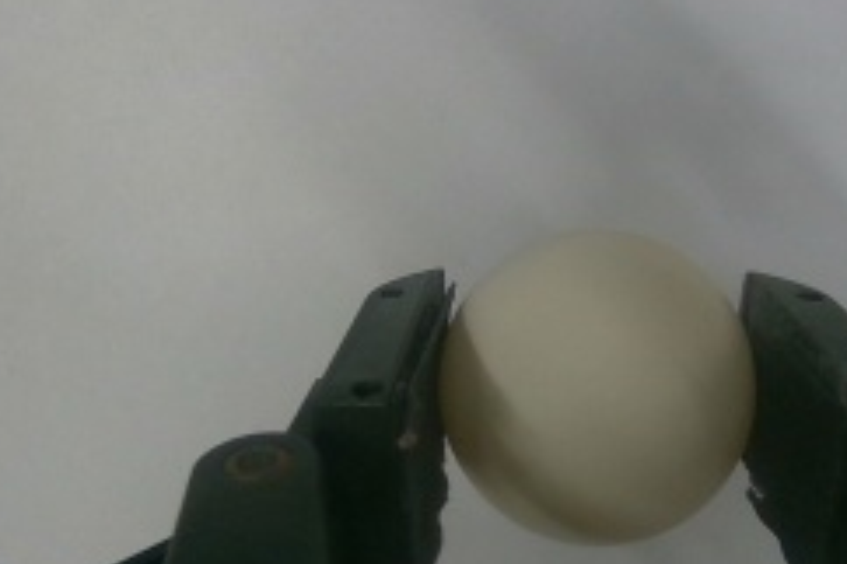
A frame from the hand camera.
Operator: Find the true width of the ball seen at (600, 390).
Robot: 3.8cm
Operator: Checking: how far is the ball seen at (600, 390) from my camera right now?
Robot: 8.8cm
